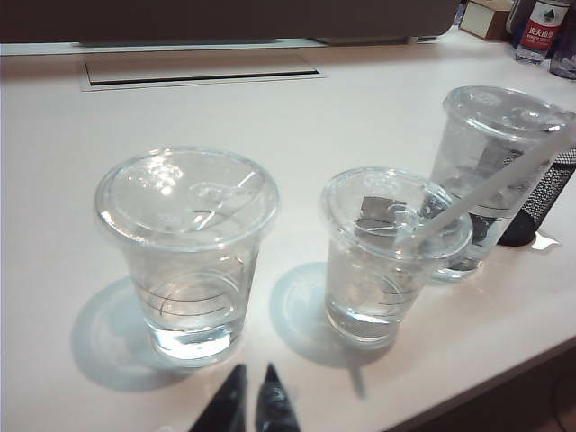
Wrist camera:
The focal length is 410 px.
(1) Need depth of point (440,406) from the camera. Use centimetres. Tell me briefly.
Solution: Estimated at 28.0 centimeters.
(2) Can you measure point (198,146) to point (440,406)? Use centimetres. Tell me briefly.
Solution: Just about 37.4 centimeters.
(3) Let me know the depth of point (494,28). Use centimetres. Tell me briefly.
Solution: 106.8 centimeters, roughly.
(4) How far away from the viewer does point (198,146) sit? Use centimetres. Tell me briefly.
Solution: I'd estimate 49.6 centimeters.
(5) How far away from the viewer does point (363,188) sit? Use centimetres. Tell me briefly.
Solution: Its depth is about 26.8 centimeters.
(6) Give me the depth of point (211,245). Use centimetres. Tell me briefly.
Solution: About 20.0 centimeters.
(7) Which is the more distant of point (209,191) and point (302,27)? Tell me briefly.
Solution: Point (302,27), by depth.
